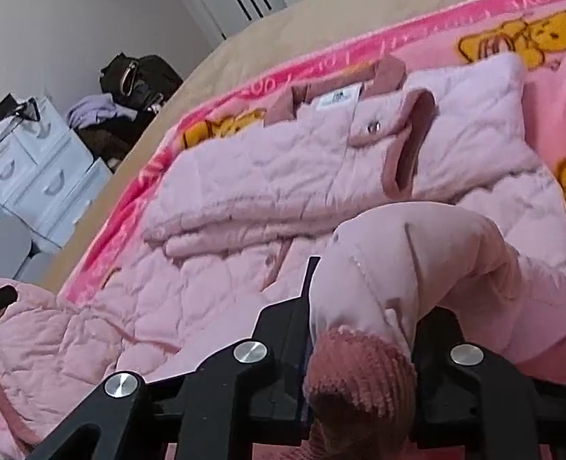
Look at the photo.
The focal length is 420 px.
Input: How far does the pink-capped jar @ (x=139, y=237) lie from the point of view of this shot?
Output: not visible
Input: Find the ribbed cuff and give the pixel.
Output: (x=361, y=376)
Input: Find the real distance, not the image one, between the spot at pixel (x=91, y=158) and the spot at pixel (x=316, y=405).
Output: ~200.8 cm
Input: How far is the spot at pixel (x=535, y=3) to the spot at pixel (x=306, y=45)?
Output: ~64.6 cm
